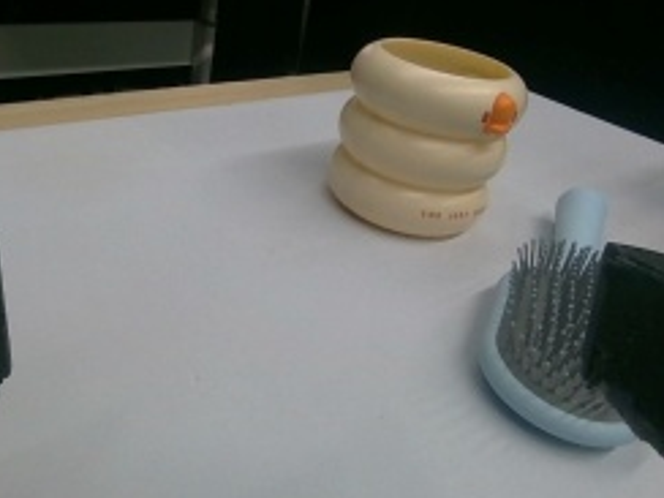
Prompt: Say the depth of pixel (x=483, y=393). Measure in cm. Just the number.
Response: 27.3

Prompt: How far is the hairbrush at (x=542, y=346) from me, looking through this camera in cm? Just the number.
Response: 26.4

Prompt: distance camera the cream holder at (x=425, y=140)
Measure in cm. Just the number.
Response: 33.7

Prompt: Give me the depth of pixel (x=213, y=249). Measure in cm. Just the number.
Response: 31.5

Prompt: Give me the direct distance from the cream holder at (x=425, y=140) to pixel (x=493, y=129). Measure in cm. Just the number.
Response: 3.5

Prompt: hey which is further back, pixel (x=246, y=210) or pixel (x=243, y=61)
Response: pixel (x=243, y=61)

